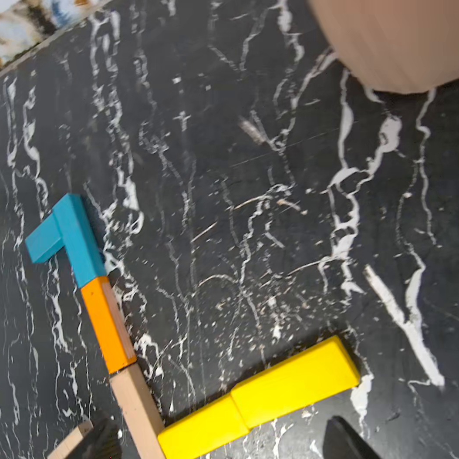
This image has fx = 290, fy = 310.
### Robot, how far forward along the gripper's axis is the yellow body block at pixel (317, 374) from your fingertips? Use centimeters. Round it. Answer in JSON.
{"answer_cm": 8}

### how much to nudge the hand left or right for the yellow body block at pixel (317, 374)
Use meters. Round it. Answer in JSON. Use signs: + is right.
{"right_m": 0.06}

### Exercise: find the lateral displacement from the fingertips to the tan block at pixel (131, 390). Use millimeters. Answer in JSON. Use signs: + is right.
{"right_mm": -88}

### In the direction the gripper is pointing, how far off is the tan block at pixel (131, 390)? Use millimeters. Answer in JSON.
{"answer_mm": 136}

